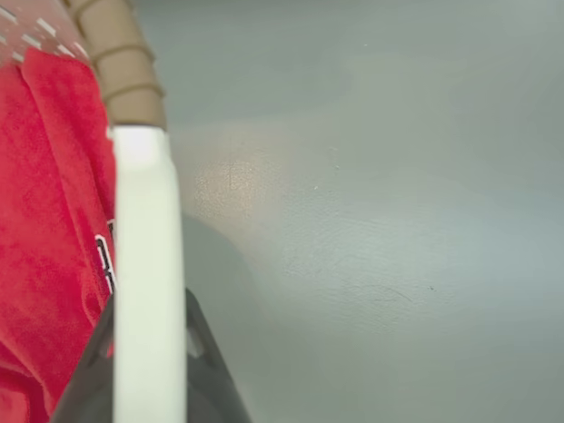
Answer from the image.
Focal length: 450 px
(1) Say the depth of point (18, 221). Report lengths in centimetres.
Solution: 11.7 cm
(2) Estimate how far from the lens point (488, 122) is. Report lengths in centimetres.
Solution: 27.4 cm
(3) So which is further, point (5, 179) or point (512, 53)?
Solution: point (512, 53)
(4) I want to know how far point (496, 57) is from the camera. Report lengths in centimetres.
Solution: 28.0 cm
(5) In three-dimensional space, how far apart are point (24, 231) and point (488, 122), in centimetres?
Solution: 24.1 cm
(6) Is point (24, 231) nearer to the camera than point (495, 214), or the other way round?
Solution: point (24, 231)
(7) What's the length of the vector from point (495, 214) to point (5, 179), in centimetres?
Solution: 23.5 cm
